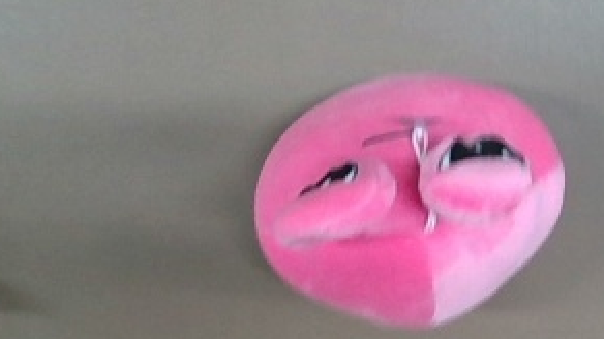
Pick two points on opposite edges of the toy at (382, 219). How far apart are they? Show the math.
Real size ≈ 17.3 cm
Endpoints: (307, 294), (509, 93)
Apparent size = √((509 - 307)² + (294 - 93)²) = 285 px
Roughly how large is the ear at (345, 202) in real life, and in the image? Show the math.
Real size ≈ 6.3 cm
Endpoints: (276, 237), (394, 178)
Apparent size = √((394 - 276)² + (237 - 178)²) = 132 px
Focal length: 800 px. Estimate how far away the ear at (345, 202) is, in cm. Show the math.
Depth = focal length · real size / apparent size = 800 · 6.3 / 132 = 38.2 cm
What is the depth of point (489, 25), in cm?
54.4
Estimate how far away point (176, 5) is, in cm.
55.3
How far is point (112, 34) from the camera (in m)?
0.559
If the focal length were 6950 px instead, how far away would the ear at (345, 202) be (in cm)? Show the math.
Depth = focal length · real size / apparent size = 6950 · 6.3 / 132 = 331.7 cm
